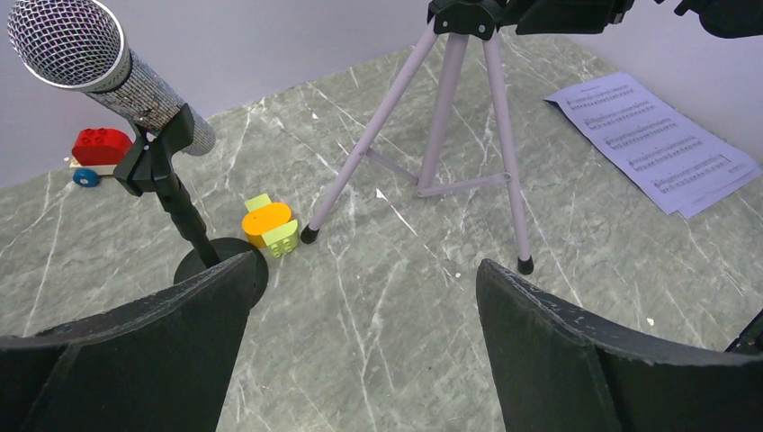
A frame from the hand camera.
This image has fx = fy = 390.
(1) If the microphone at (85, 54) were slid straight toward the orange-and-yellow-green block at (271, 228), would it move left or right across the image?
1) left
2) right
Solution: 2
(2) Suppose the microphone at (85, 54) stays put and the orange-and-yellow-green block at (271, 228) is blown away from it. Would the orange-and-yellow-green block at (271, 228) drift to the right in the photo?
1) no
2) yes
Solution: 2
